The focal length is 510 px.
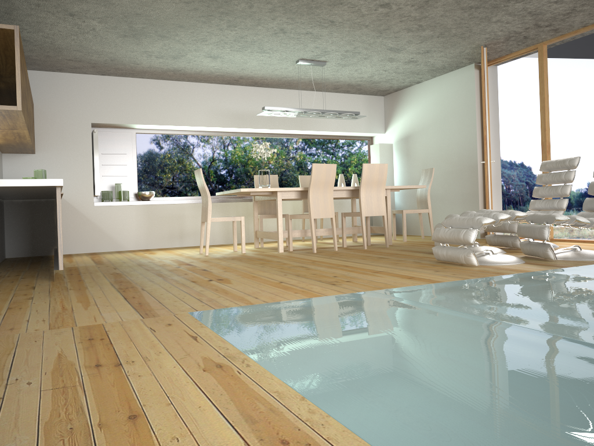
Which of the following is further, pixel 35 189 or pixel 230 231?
pixel 230 231

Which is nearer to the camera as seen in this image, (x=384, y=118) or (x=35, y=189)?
(x=35, y=189)

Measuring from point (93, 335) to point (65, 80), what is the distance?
5732 millimetres

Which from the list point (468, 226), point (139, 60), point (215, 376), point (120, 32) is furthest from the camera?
point (139, 60)

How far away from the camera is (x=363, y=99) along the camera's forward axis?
8978 mm

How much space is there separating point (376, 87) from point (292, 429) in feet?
25.5

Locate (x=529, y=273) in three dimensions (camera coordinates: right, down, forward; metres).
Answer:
(1.64, 0.46, 3.63)

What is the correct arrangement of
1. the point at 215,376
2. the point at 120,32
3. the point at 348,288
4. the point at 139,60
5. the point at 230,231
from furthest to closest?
the point at 230,231, the point at 139,60, the point at 120,32, the point at 348,288, the point at 215,376

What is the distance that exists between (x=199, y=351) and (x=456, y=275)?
90.5 inches

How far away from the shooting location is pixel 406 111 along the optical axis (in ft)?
28.1

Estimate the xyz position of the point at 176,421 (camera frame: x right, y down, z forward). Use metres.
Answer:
(-0.30, 0.53, 1.27)

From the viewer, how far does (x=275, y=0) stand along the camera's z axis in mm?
4788

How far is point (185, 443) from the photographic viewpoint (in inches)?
45.2

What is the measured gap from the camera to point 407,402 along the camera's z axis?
134 centimetres

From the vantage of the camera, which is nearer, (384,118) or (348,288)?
(348,288)

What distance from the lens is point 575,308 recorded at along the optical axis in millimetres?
2410

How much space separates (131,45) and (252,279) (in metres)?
3.53

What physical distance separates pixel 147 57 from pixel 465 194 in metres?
4.72

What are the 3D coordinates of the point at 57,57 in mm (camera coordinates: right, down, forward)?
(-2923, -1827, 6280)

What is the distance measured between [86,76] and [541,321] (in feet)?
21.9

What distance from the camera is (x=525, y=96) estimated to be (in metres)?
21.3

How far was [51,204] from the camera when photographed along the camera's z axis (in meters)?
6.86

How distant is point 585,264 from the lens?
13.1 ft
